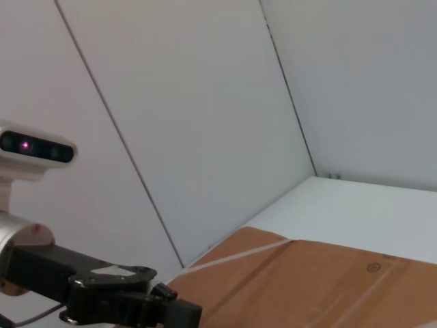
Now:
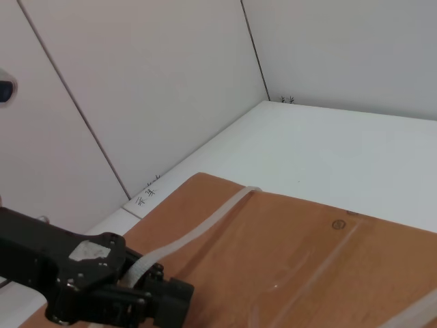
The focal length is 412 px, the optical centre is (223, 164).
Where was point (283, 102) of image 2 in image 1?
[329, 177]
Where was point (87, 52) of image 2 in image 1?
[154, 133]
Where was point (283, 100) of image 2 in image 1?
[329, 176]
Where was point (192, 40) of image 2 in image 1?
[245, 122]
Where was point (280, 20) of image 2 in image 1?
[326, 105]
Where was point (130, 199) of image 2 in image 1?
[183, 266]
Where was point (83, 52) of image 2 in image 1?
[151, 133]
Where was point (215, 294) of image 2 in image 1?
out of view
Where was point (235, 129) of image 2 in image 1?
[284, 202]
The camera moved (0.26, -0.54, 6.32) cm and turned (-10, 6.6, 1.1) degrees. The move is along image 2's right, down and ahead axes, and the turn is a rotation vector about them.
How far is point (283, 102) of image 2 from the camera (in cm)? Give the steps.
Same point in image 1: (329, 177)
Lens distortion: small
With the camera's turn undone = (329, 177) rotated by (10, -6.6, -1.1) degrees = (280, 104)
Shift in x = 280 − 283 = -3 px, too small to triangulate
Depth by eye ≈ 100.3 cm
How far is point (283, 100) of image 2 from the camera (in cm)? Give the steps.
Same point in image 1: (329, 176)
Lens distortion: small
With the camera's turn undone = (329, 176) rotated by (10, -6.6, -1.1) degrees = (280, 103)
Shift in x = 280 − 283 = -3 px, too small to triangulate
Depth by eye ≈ 100.0 cm
